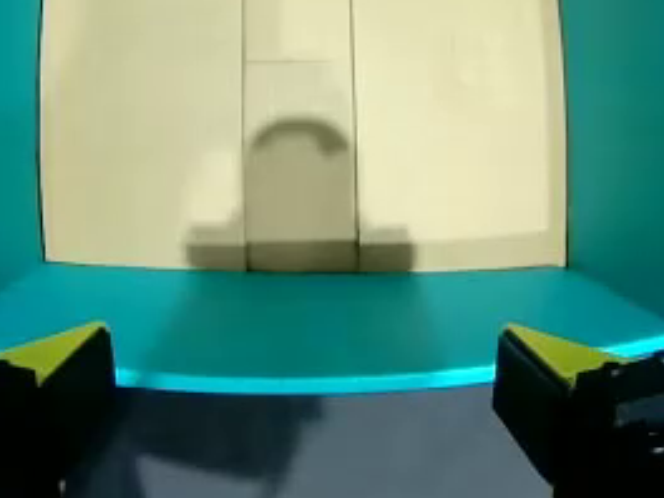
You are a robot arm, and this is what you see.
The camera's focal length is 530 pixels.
Give me the direct distance from pixel (393, 451) to pixel (474, 325).
a. 6.5 inches
b. 26.5 inches
c. 13.2 inches
Answer: a
What's the spatial distance between pixel (589, 81) and pixel (257, 56)?
a. 12.5 inches
b. 19.2 inches
c. 8.1 inches
Answer: c
Say the depth of pixel (589, 81).
a. 5.4 inches
b. 11.3 inches
Answer: b
